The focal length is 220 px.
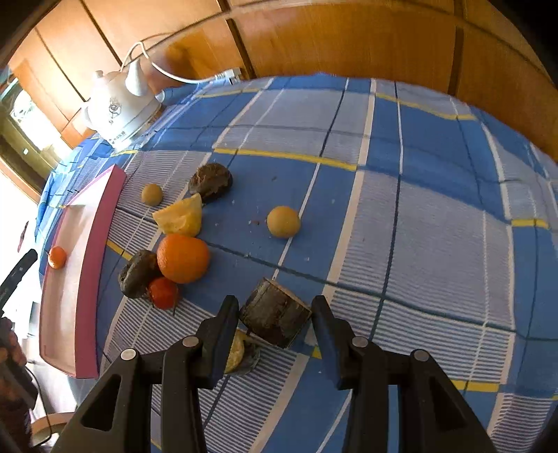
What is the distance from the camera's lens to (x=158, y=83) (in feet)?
1.29

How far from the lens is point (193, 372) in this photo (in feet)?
0.21

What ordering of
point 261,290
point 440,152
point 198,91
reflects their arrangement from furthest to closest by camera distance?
point 198,91 > point 440,152 > point 261,290

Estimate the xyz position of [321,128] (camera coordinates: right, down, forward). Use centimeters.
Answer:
(5.2, -12.8, 21.1)

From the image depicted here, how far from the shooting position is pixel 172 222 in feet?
0.55

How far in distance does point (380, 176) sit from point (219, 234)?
0.15 meters

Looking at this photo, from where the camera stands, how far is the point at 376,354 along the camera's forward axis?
0.07 metres

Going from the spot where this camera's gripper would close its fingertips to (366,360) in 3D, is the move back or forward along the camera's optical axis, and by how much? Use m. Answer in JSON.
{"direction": "back", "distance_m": 0.065}

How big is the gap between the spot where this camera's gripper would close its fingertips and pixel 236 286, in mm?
41

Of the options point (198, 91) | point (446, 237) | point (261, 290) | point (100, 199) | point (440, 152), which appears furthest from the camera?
point (198, 91)

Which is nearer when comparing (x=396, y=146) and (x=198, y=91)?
(x=396, y=146)

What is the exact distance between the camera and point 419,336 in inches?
4.28

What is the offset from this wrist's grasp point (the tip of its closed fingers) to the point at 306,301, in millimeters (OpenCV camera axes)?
(21, 3, 12)

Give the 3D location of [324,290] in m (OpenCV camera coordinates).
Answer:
(0.034, 0.032, 0.142)

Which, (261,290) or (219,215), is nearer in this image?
(261,290)

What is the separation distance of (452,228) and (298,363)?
6.30 inches

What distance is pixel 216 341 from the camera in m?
0.08

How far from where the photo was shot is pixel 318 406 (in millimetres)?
106

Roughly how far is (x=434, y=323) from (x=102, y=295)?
1.035ft

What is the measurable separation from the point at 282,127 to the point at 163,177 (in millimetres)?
162

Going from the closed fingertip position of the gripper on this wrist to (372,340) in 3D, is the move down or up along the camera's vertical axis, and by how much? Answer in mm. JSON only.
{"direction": "down", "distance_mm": 26}

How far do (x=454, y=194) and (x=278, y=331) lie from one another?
0.632 ft

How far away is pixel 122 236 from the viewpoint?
8.40 inches

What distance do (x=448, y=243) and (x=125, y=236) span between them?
329 mm

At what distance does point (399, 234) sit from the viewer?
14.3 cm

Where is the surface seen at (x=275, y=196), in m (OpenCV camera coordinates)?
(0.001, -0.041, 0.186)

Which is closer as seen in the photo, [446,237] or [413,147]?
[446,237]
